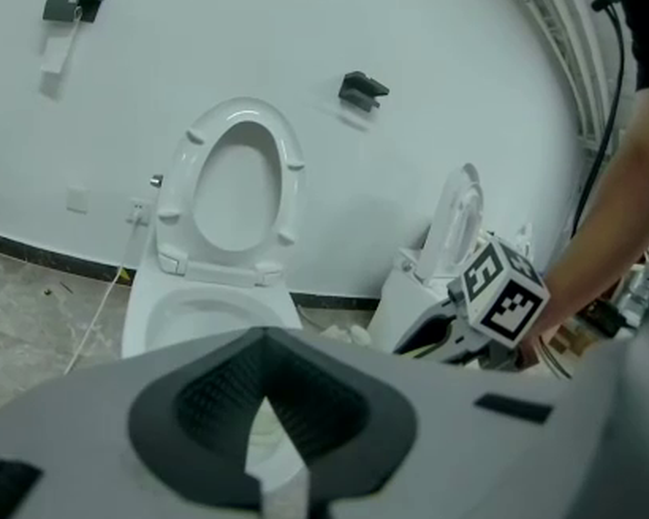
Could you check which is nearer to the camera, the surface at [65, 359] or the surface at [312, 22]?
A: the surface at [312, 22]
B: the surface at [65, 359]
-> B: the surface at [65, 359]
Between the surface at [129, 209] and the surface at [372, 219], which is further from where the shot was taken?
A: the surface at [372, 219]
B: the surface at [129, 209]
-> A: the surface at [372, 219]
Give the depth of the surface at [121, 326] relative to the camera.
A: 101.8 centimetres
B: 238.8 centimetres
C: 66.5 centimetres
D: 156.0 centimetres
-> C: 66.5 centimetres
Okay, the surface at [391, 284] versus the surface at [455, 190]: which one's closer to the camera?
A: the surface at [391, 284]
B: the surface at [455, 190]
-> B: the surface at [455, 190]
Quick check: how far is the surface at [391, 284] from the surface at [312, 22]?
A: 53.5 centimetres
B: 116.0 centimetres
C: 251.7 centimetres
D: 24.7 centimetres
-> B: 116.0 centimetres
